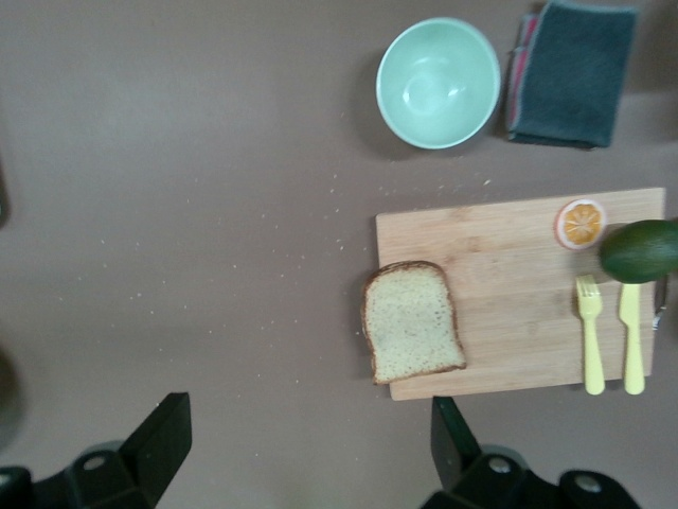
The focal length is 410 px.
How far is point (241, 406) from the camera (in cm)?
54.1
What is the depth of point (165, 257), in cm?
49.6
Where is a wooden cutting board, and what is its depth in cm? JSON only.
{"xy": [504, 262], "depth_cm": 48.2}
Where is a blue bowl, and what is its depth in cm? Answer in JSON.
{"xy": [439, 80], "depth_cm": 43.6}
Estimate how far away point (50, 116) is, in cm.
46.0
